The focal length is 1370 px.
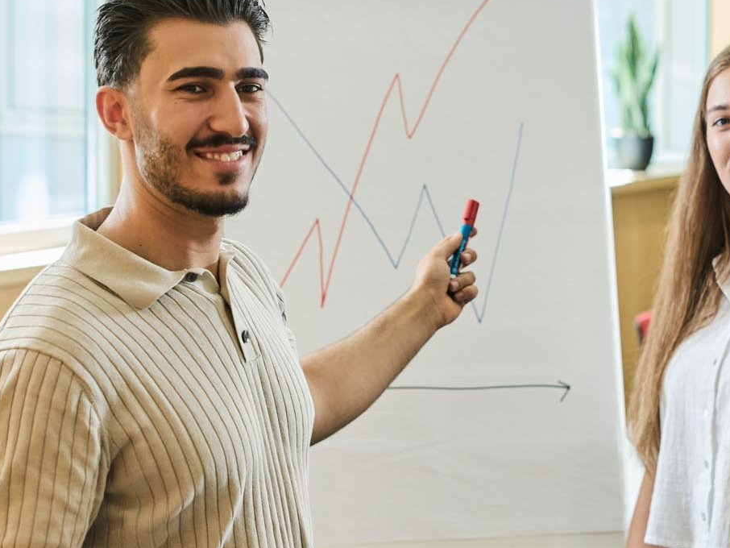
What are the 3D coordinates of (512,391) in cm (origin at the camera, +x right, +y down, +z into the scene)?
(25, 20, 233)

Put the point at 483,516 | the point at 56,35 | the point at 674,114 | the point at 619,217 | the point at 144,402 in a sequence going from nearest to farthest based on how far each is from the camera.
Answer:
the point at 144,402 → the point at 483,516 → the point at 56,35 → the point at 619,217 → the point at 674,114

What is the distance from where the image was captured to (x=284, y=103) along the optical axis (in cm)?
237

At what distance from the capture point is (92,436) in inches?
56.9

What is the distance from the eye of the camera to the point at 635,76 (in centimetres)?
638

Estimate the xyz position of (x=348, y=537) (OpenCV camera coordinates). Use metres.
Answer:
(-0.03, 0.44, 2.28)

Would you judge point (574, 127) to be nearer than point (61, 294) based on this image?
No

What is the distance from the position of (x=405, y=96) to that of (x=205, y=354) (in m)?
0.91

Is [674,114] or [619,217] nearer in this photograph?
[619,217]

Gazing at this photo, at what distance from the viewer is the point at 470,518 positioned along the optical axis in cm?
229

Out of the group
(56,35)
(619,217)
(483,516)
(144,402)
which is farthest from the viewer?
(619,217)

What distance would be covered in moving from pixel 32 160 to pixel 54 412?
3198mm

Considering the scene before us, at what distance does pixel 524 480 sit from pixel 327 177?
0.62m

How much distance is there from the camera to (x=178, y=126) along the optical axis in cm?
167

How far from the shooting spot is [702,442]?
7.17ft

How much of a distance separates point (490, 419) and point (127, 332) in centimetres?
93

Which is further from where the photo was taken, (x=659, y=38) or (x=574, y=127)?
(x=659, y=38)

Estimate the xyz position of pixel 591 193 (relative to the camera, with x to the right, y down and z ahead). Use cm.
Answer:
(40, -14, 238)

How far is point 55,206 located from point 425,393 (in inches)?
101

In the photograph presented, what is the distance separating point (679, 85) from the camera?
748 cm

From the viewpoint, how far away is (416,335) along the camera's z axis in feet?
6.76

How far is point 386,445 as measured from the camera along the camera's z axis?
2.31 m

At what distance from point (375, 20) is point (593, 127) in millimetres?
423
